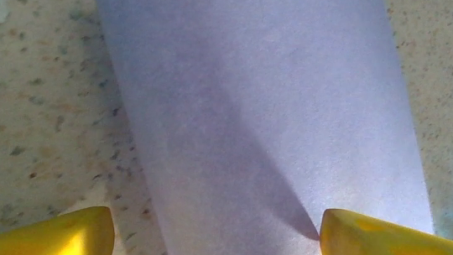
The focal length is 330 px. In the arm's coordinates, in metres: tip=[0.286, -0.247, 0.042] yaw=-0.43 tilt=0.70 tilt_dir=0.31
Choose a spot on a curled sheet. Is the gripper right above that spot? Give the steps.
Curled sheet: pixel (257, 62)
Going straight down, the gripper lands at: (215, 226)
Error right in the image ≈ 0.006 m
Error up in the image ≈ 0.045 m
Image right, in the arm's axes = (cos(yaw), sin(yaw)) = (cos(-0.43), sin(-0.43)) = (0.909, -0.417)
Image up, in the arm's axes = (-sin(yaw), cos(yaw)) = (0.417, 0.909)
Move = error right × image right + error up × image up = 0.006 × (0.909, -0.417) + 0.045 × (0.417, 0.909) = (0.024, 0.038) m
New position = tip + move = (0.286, -0.247) + (0.024, 0.038) = (0.310, -0.209) m
Distance to move = √(0.024² + 0.038²) = 0.045 m
Lined up (within 0.02 m)? 0.045 ≥ 0.02, so no
